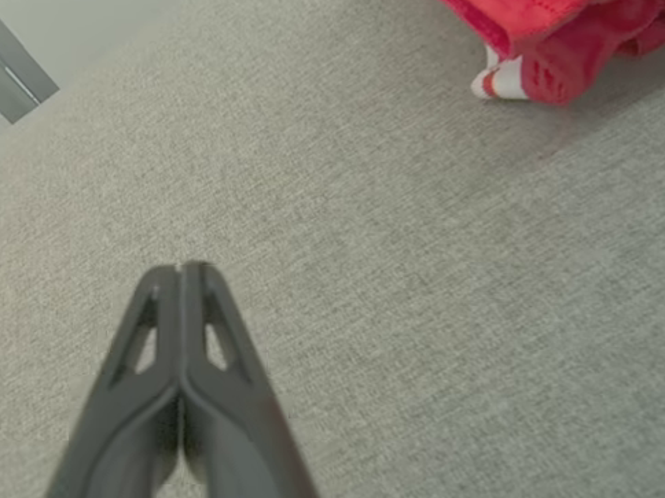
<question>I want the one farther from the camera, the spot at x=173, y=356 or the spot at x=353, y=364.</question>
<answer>The spot at x=353, y=364.</answer>
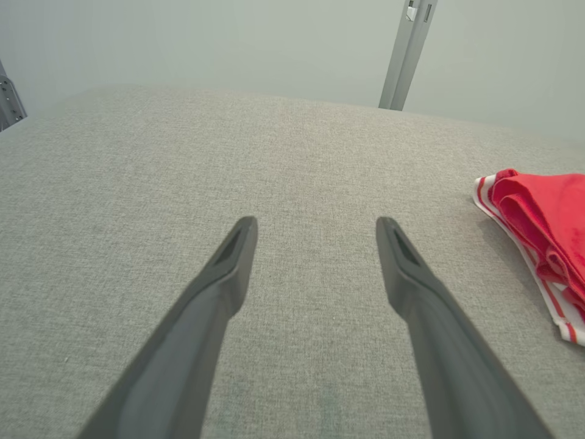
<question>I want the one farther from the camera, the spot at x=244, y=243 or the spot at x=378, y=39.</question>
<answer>The spot at x=378, y=39.</answer>
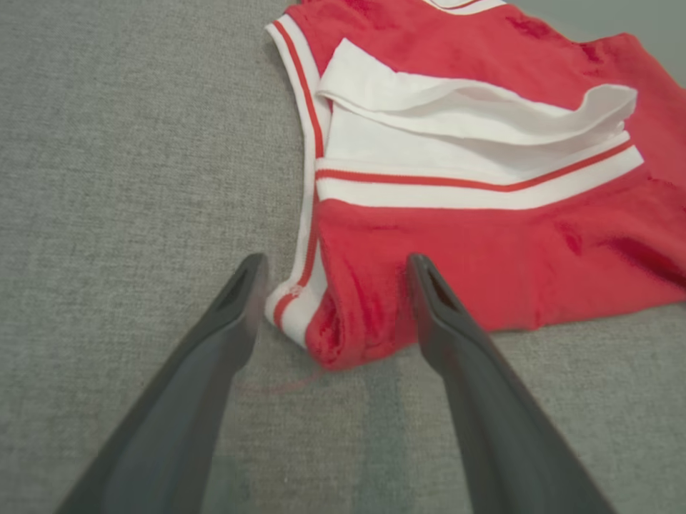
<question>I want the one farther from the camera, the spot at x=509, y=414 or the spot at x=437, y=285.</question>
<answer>The spot at x=437, y=285.</answer>
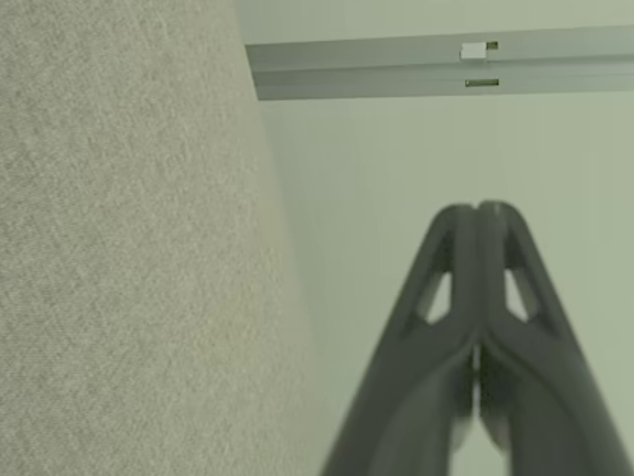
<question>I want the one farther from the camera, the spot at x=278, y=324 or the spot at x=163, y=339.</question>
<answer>The spot at x=278, y=324.</answer>
